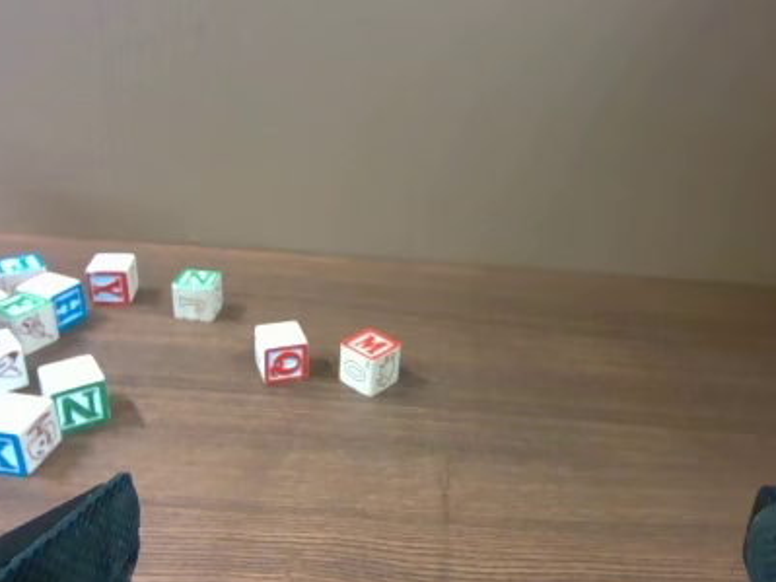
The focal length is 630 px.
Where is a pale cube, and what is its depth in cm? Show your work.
Location: (10, 431)
Opposite edges: (12, 394), (12, 473)
Span in pixels = 473 - 394 = 79 px
True span ≈ 4.2 cm
Distance = focal length · true span / span in pixels = 630 · 4.2 / 79 = 33.5 cm
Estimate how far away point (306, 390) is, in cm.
42.4
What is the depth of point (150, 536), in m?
0.30
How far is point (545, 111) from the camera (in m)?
0.58
